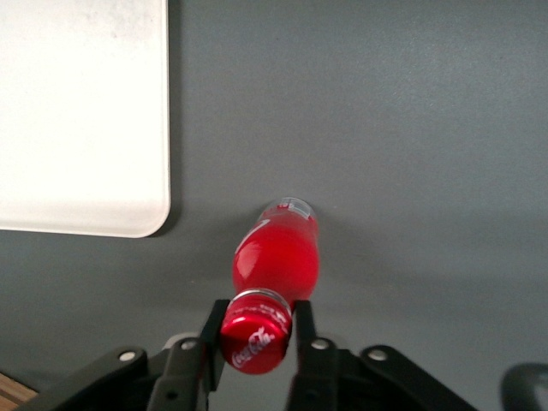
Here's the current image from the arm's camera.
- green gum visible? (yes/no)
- no
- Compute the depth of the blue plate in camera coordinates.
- I can't answer that: there isn't a blue plate in the photo.
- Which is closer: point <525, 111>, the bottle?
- Comparing point <525, 111> and the bottle, the smaller distance from the camera belongs to the bottle.
